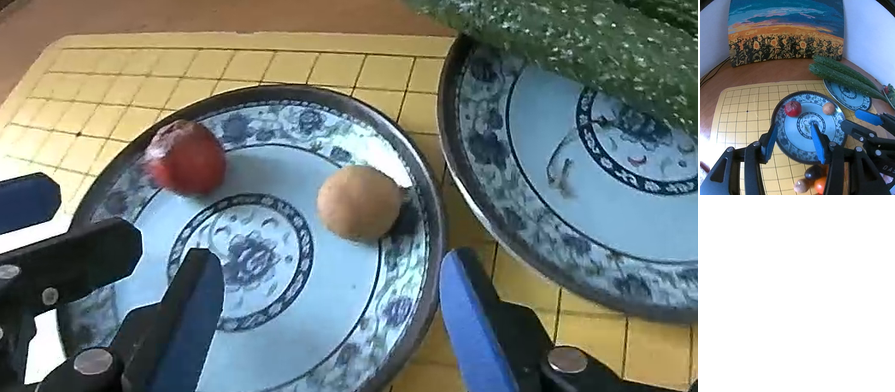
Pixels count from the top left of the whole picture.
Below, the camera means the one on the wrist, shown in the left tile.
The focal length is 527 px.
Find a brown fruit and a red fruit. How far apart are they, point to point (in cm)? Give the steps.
Brown fruit: at (359, 203), depth: about 16.4 cm
Red fruit: at (185, 158), depth: about 18.9 cm
Difference across the image: about 6.4 cm
Depth difference = 18.9 - 16.4 = 2.5 cm
Distance = sqrt(difference across the image^2 + depth difference^2) = sqrt(6.4^2 + 2.5^2) = 6.9 cm
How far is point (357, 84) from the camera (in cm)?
23.5
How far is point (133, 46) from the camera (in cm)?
29.9
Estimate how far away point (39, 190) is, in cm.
16.5
